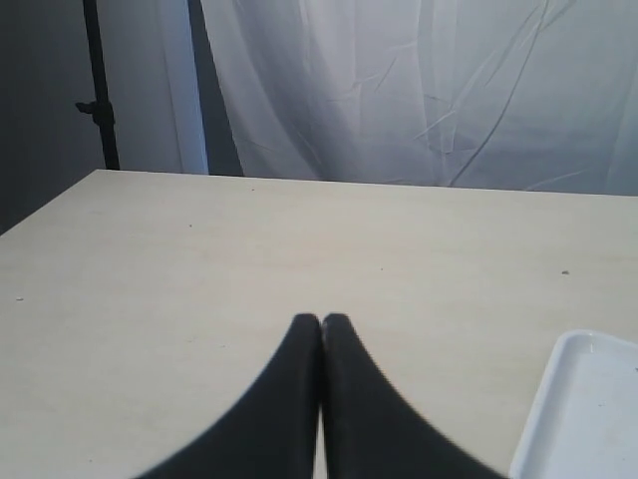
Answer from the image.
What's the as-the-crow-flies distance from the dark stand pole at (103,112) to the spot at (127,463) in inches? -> 24.4in
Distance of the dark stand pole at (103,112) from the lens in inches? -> 31.2in
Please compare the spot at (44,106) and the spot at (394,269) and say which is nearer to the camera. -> the spot at (394,269)
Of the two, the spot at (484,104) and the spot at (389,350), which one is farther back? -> the spot at (484,104)
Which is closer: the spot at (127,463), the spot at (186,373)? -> the spot at (127,463)
